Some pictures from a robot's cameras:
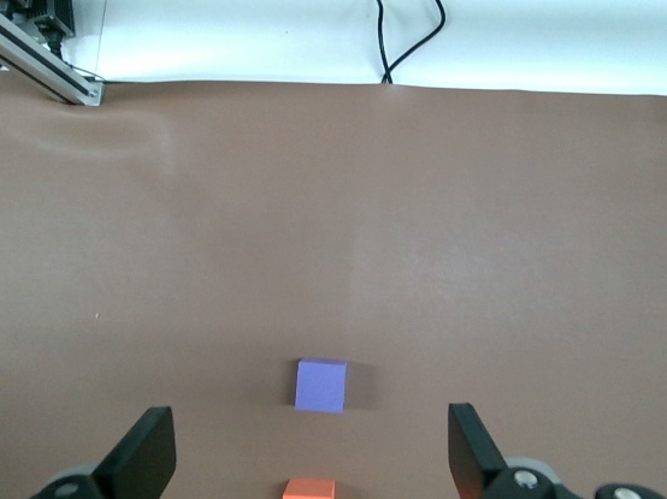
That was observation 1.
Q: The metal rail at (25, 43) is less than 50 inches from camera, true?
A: yep
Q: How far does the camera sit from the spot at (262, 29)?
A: I'd estimate 28.6 inches.
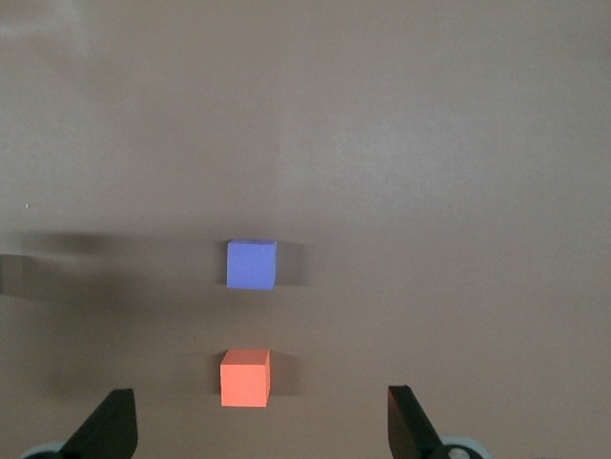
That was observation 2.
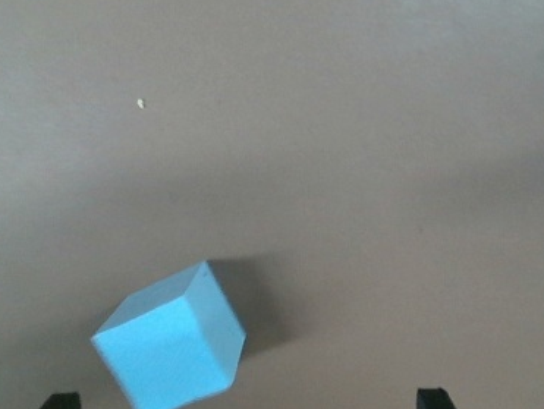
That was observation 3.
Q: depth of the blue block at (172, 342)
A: It's 12.4 inches away.
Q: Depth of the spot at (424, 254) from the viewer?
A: 13.9 inches, roughly.
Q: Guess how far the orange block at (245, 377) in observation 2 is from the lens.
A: Approximately 22.7 inches.
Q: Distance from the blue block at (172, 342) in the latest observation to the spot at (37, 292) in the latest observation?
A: The distance is about 4.9 inches.
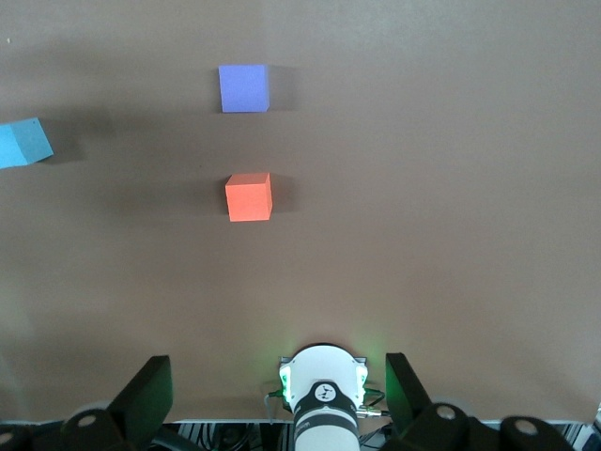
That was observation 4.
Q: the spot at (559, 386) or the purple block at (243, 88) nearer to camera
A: The purple block at (243, 88) is closer.
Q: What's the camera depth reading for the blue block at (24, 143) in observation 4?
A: 20.9 inches or so.
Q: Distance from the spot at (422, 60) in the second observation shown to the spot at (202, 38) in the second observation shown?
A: Around 12.0 inches, point to point.
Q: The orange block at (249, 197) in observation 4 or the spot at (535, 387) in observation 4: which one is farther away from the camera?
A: The spot at (535, 387) in observation 4, by depth.
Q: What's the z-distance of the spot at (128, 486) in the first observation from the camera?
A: About 4.7 inches from the camera.
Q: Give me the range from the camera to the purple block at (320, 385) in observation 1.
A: The camera is 23.4 inches from the purple block at (320, 385) in observation 1.
